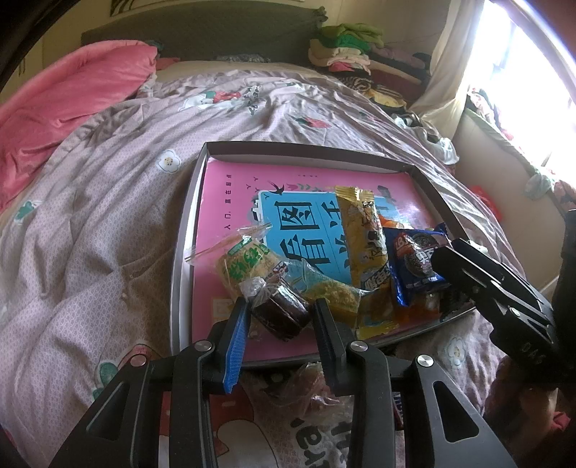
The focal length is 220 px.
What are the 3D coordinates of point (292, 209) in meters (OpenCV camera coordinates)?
(0.009, -0.037, 0.218)

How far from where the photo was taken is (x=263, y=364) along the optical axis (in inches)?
4.19

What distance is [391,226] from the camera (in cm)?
18.9

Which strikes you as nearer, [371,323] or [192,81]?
[371,323]

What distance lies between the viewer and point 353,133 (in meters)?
0.41

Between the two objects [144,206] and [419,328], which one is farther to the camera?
[144,206]

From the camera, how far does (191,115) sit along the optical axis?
0.33m

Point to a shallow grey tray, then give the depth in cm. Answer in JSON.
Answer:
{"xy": [184, 245], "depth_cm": 14.9}

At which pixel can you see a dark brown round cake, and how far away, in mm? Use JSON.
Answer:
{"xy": [284, 317], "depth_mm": 110}

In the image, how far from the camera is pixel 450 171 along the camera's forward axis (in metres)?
1.09

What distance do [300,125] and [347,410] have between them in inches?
17.03

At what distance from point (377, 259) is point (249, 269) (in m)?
0.09

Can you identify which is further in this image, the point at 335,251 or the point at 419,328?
the point at 335,251

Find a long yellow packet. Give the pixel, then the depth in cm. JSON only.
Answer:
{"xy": [364, 230], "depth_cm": 15.2}

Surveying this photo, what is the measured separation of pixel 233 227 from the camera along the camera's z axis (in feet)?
0.63

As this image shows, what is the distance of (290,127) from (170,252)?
0.33m

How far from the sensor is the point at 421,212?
0.837 ft

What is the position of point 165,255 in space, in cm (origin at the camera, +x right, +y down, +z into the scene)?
(-9.0, 0.6, 15.3)

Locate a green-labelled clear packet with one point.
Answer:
(245, 263)

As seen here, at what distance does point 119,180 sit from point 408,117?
1.66 metres

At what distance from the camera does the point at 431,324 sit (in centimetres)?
14.9
